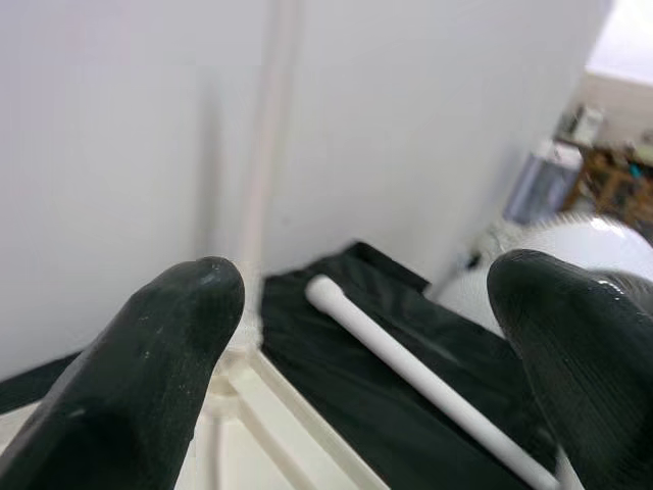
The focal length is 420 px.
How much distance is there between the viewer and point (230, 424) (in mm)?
387

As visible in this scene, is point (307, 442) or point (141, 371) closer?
point (141, 371)

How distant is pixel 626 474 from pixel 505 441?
44.0cm

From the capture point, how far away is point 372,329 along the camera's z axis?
53.6 cm

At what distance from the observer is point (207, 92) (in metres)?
0.40

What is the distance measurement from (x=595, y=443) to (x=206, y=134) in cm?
41.2

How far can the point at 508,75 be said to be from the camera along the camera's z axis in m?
0.83

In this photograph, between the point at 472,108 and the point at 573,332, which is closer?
the point at 573,332

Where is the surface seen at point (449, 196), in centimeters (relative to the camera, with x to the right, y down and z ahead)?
(25.6, -10.0, 88.7)

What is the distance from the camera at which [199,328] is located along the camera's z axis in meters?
0.08

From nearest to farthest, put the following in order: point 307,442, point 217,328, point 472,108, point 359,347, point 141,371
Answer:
1. point 141,371
2. point 217,328
3. point 307,442
4. point 359,347
5. point 472,108

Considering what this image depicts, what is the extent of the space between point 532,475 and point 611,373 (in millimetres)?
446

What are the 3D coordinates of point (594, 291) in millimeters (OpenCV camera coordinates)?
(47, 9, 74)

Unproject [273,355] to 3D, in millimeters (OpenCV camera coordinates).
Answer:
(-66, 134, 496)

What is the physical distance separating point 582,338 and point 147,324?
0.07 metres

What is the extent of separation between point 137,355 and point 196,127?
38.1cm

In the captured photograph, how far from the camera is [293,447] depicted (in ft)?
1.24

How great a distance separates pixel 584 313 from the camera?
2.80 inches

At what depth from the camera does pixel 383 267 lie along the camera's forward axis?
758 mm

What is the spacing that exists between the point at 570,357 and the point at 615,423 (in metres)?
0.01

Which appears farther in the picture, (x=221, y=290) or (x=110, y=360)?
(x=221, y=290)

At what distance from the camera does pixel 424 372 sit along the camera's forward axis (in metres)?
0.49

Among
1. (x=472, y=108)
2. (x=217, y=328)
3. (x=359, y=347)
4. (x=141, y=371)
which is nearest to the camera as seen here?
(x=141, y=371)
